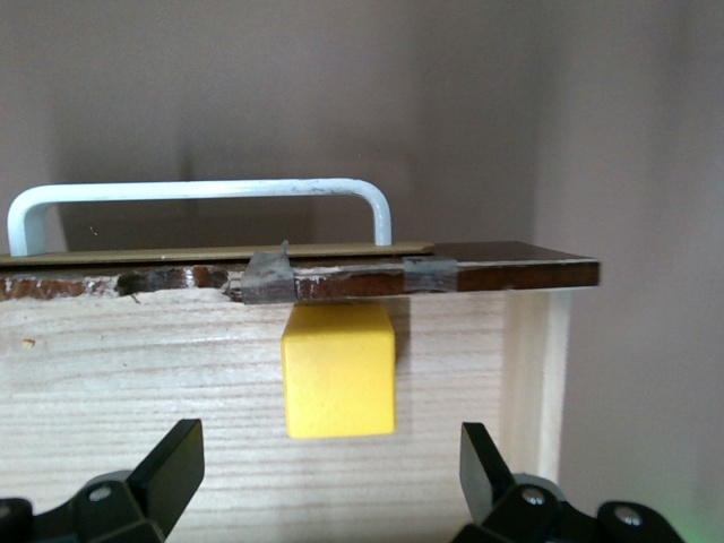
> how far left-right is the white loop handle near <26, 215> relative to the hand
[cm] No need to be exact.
To be in line with the white loop handle near <26, 215>, the fingertips should slide 14 centimeters left.
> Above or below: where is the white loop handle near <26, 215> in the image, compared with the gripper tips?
In the image, the white loop handle near <26, 215> is above the gripper tips.
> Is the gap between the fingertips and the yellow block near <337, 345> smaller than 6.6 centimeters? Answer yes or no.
yes
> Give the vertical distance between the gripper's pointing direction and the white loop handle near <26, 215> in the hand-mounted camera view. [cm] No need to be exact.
Seen from the wrist camera, the white loop handle near <26, 215> sits off the gripper axis vertically, at 8 centimeters up.
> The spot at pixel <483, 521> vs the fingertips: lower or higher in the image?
The spot at pixel <483, 521> is lower in the image.
